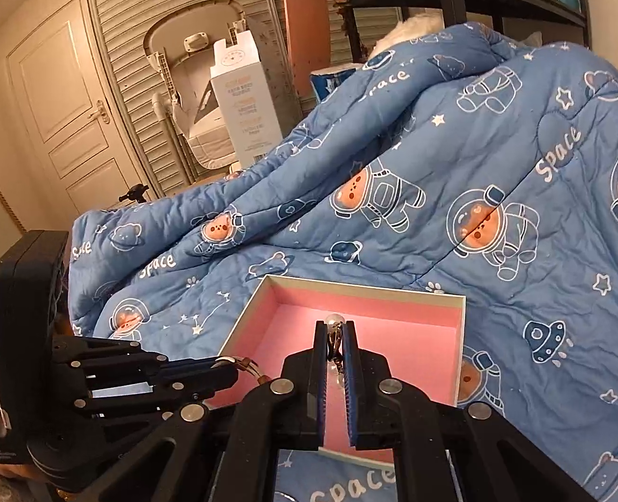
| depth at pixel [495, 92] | 20.9 cm. |
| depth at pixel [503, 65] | 21.0 cm. |
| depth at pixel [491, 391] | 19.0 cm. |
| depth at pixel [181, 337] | 31.9 cm. |
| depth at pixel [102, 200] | 185.2 cm. |
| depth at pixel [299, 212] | 38.8 cm. |
